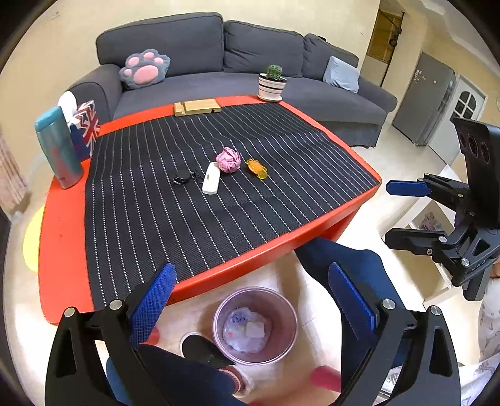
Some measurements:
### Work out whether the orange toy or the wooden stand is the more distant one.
the wooden stand

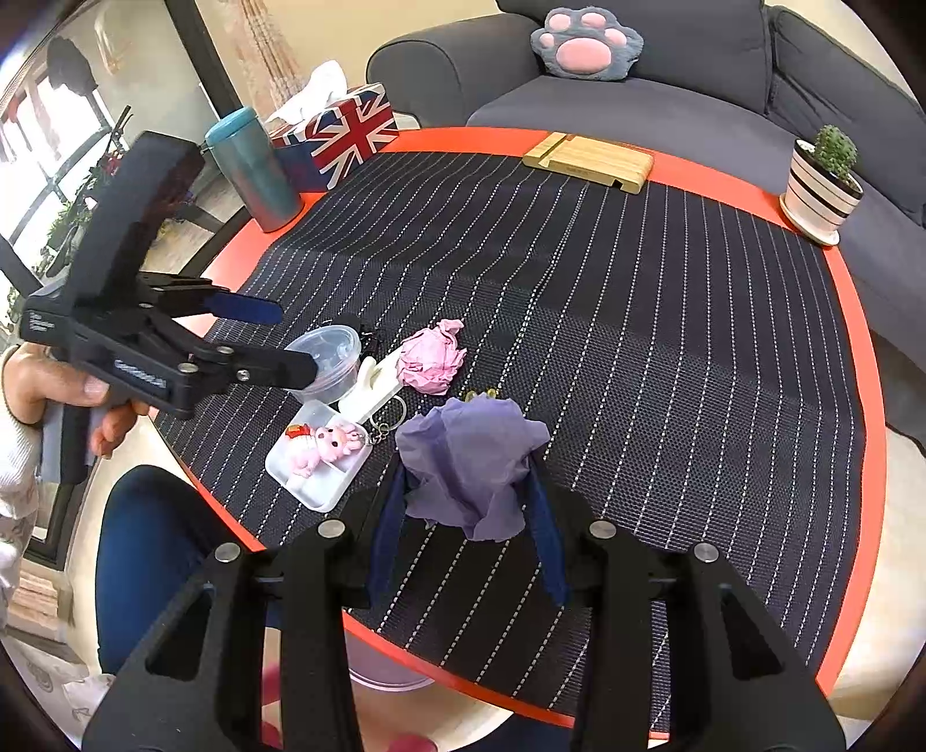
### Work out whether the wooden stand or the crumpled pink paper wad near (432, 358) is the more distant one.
the wooden stand

